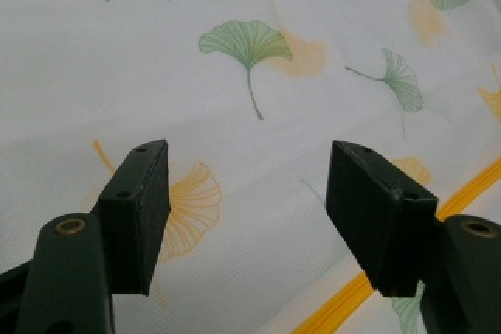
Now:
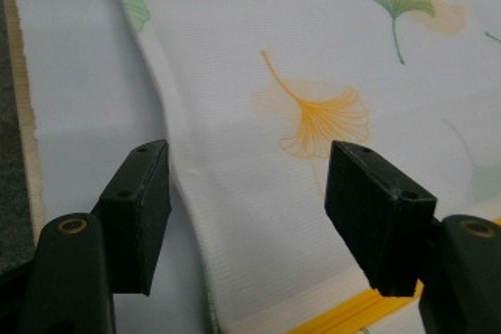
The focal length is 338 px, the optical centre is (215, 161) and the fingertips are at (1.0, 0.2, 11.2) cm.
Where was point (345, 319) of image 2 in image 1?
out of view
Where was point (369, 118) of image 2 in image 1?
[222, 194]
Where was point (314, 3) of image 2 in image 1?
[156, 71]
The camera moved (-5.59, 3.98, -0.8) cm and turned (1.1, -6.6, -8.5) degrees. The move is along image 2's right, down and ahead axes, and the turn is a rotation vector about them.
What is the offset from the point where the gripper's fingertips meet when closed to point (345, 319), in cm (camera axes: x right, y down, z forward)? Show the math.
In image 1: out of view, so can't triangulate
Depth by eye ≈ 12.2 cm
Right of the camera = (x - centre x) * depth / focal length = (345 - 215) * 12.2 / 338 = 4.7 cm
Down from the camera = (y - centre y) * depth / focal length = (319 - 161) * 12.2 / 338 = 5.7 cm
Offset = (right, down, depth) - fingertips = (4.7, 5.7, 12.2) - (1.0, 0.2, 11.2) = (3.7, 5.5, 1.0) cm
Would the fingertips close on that exact spot? no
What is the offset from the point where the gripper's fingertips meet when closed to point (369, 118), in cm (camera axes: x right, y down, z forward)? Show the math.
In image 1: (222, 194)
Lens distortion: small
With the camera's turn undone = (222, 194) rotated by (-1.1, 6.6, 8.5) degrees = (256, 204)
Shift in x = 256 - 369 = -113 px
Pixels from centre = 256 - 215 = 41 px
Depth = (focal length * move right - pixels from centre * move ahead) / shift = (338 * (-5.59) - 41 * (-0.8)) / (-113) = (-1889.42 - (-32.8)) / (-113) = -1856.62 / (-113) = 16.4 cm
Right of the camera = (x - centre x) * depth / focal length = (369 - 215) * 16.4 / 338 = 7.5 cm
Down from the camera = (y - centre y) * depth / focal length = (118 - 161) * 16.4 / 338 = -2.1 cm
Offset = (right, down, depth) - fingertips = (7.5, -2.1, 16.4) - (1.0, 0.2, 11.2) = (6.5, -2.3, 5.2) cm
Would the fingertips close on that exact spot? no
